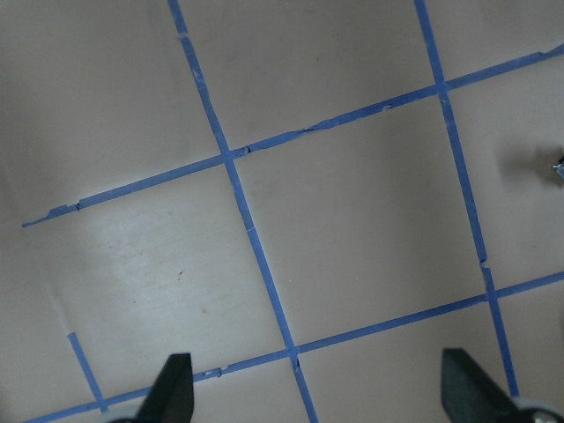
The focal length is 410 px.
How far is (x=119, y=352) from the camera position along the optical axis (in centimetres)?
49.2

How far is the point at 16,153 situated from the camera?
17.84 inches

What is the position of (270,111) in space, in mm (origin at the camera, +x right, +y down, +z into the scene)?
(-14, -107, 438)

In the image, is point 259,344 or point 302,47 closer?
point 302,47

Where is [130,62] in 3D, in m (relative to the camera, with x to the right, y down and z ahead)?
(-0.162, -0.158, 0.433)

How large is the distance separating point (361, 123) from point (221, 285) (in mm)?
239

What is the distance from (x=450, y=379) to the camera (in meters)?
0.136

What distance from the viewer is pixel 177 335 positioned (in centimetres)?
48.6

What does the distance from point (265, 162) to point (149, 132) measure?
13.0cm

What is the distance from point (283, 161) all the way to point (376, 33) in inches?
6.42

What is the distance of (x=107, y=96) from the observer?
1.443 feet

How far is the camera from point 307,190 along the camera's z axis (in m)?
0.452

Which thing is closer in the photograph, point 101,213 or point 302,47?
point 302,47

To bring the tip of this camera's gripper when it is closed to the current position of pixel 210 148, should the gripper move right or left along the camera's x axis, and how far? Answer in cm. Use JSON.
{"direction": "left", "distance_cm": 9.2}

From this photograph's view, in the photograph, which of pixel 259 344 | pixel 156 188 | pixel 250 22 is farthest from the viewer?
pixel 259 344

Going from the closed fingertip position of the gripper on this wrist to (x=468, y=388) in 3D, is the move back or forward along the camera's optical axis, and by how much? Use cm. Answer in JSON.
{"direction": "back", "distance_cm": 3.8}

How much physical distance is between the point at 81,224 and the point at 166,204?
101 millimetres

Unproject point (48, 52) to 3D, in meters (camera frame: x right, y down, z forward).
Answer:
(-0.251, -0.169, 0.434)

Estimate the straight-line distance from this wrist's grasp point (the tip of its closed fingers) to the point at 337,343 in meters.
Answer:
0.341

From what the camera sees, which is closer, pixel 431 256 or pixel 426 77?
pixel 426 77

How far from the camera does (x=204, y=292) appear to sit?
1.561 feet

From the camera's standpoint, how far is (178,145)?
44.7 cm

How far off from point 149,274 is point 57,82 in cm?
23.2

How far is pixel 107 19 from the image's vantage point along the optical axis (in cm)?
42.7

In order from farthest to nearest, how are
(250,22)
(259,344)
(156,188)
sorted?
(259,344), (156,188), (250,22)

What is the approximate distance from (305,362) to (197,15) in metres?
0.405

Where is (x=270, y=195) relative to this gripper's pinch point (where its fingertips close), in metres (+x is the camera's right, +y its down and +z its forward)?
(-0.026, -0.076, 0.293)
